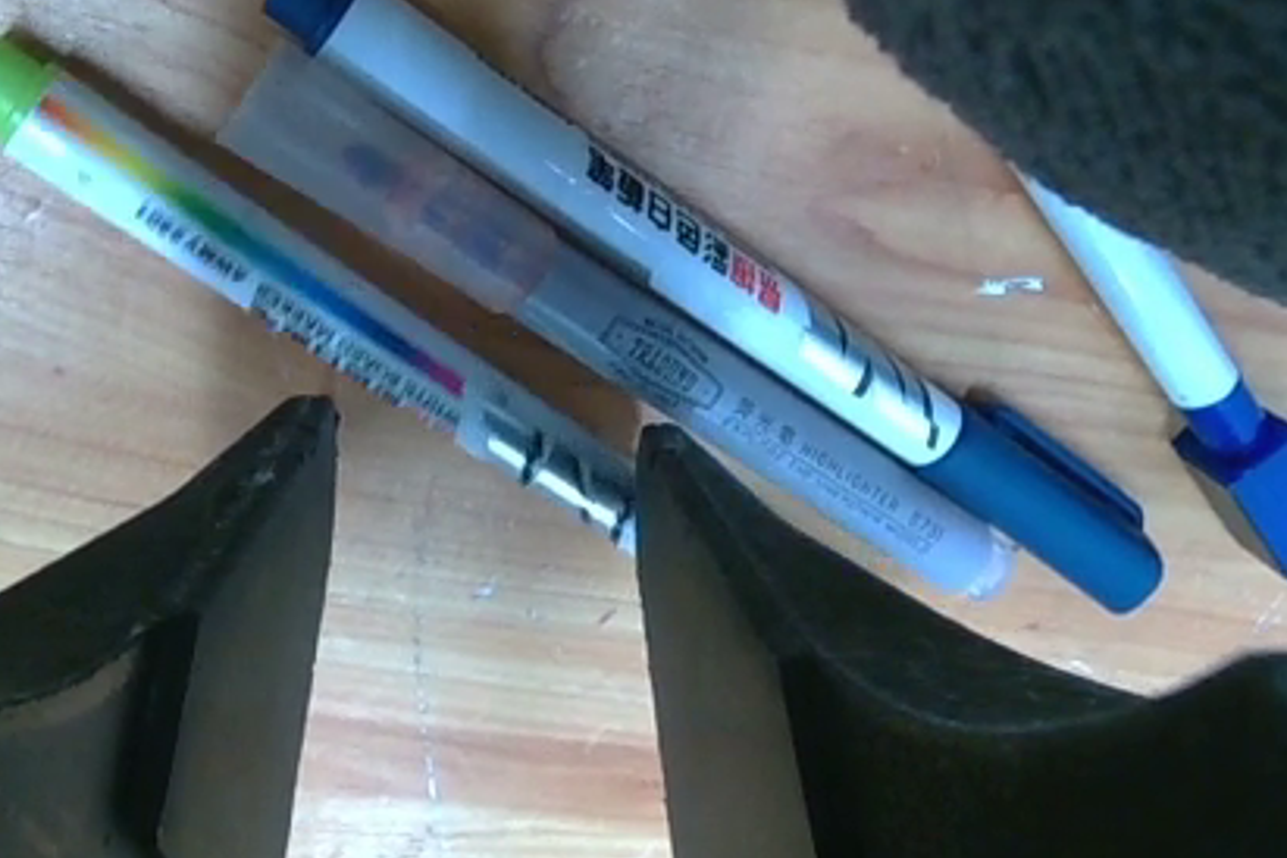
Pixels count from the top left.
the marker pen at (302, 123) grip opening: 0.4 in
